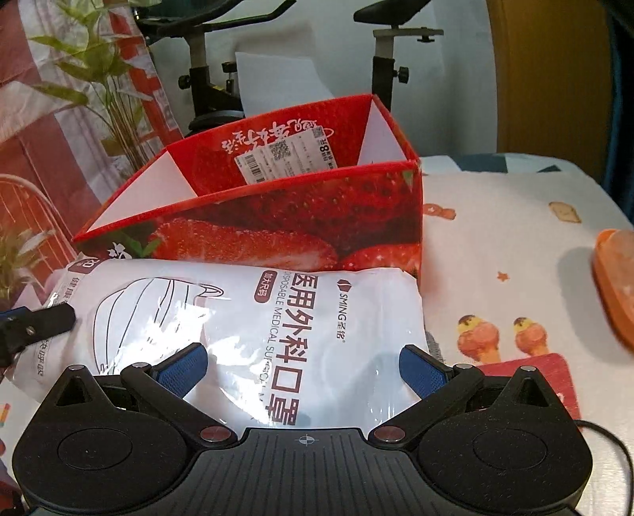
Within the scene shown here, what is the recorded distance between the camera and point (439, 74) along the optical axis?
0.836 m

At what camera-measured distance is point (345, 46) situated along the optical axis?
835mm

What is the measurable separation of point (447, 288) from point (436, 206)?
0.132 m

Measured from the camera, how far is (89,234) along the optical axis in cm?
21.5

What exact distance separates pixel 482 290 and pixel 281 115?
1.008 feet

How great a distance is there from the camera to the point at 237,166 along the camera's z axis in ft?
1.290

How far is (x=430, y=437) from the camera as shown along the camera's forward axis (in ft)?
0.174

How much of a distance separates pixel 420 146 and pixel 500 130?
0.624 metres

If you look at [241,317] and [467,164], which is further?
[467,164]

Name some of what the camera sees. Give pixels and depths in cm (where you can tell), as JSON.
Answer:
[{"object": "open red strawberry-print box", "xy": [277, 214], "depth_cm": 18.6}, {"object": "cartoon-print cloth", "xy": [507, 254], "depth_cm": 24.5}, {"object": "black cable", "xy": [610, 437]}]

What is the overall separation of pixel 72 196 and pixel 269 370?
2.099ft

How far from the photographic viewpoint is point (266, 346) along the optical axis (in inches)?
5.78

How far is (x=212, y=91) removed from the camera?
2.626 feet

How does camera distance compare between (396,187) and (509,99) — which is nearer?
(396,187)

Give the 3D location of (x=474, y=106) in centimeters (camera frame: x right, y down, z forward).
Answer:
(48.3, -48.4, 62.8)

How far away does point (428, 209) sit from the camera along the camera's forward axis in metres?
0.326

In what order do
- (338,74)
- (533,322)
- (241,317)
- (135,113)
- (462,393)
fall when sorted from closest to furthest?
(462,393) → (241,317) → (533,322) → (135,113) → (338,74)

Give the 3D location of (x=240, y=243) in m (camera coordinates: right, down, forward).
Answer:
(-0.044, -0.025, 0.206)
